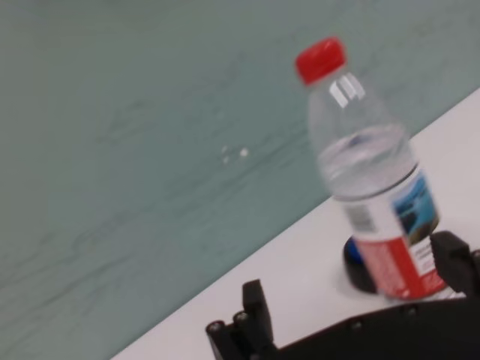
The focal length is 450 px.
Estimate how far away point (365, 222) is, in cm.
31.8
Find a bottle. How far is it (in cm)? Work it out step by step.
Pixel: (370, 170)
Edges: (311, 47), (433, 294)
Size in the image = √((433 − 311)² + (294 − 47)²) = 275 px
True size ≈ 19.6 cm
Depth = focal length × true size ÷ size in the image = 450 × 19.6 ÷ 275 = 32.1 cm
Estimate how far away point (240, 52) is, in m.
0.573
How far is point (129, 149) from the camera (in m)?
0.532
